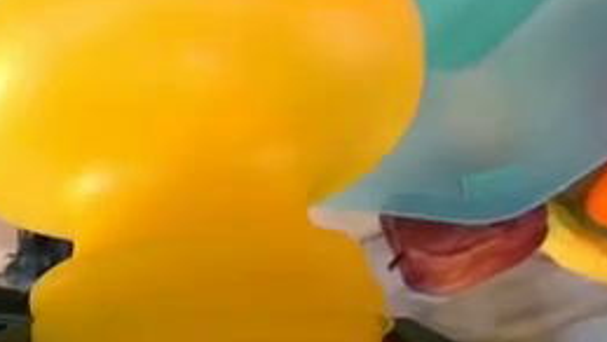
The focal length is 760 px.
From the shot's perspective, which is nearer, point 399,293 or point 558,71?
point 558,71

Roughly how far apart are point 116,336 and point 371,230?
15.95 inches

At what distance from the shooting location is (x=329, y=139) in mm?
103

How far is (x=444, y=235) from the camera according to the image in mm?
387

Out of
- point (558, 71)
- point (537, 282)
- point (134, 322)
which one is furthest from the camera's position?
point (537, 282)

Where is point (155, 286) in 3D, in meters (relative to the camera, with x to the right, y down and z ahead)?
(-0.016, 0.013, 0.081)

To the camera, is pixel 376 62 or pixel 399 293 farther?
pixel 399 293

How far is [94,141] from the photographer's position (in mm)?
91

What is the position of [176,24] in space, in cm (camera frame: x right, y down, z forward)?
(-1.4, -1.6, 8.4)

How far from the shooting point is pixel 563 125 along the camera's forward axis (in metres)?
0.303

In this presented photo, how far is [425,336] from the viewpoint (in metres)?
0.102

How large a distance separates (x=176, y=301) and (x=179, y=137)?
0.81 inches

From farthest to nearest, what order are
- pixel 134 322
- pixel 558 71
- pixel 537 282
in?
pixel 537 282 > pixel 558 71 > pixel 134 322

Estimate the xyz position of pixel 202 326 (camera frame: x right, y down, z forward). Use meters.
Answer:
(-0.011, 0.016, 0.079)

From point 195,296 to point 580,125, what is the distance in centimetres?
24.2

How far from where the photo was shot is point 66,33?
0.083 meters

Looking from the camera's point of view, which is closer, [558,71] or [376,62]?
[376,62]

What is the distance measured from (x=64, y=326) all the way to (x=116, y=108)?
2.6 centimetres

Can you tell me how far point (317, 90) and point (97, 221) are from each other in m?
0.032

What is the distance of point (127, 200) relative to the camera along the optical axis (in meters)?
0.092

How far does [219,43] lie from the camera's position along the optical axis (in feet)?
0.283

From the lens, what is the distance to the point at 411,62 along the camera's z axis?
0.350ft

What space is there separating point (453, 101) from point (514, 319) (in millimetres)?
362
